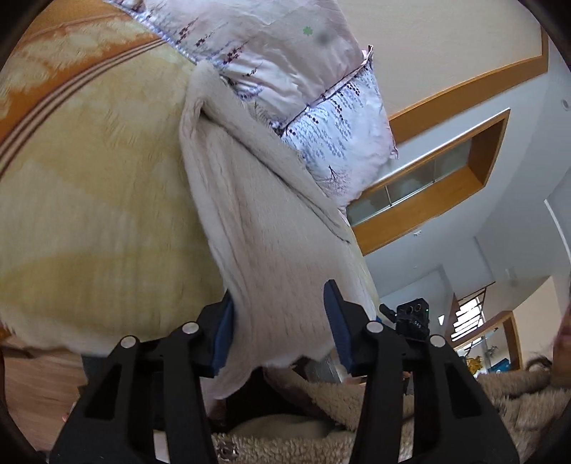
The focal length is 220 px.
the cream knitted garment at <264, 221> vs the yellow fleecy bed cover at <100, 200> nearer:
The yellow fleecy bed cover
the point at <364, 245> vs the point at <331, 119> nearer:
The point at <331, 119>
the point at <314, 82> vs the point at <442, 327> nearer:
The point at <314, 82>
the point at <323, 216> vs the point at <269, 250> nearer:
The point at <269, 250>
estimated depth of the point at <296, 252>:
25 cm
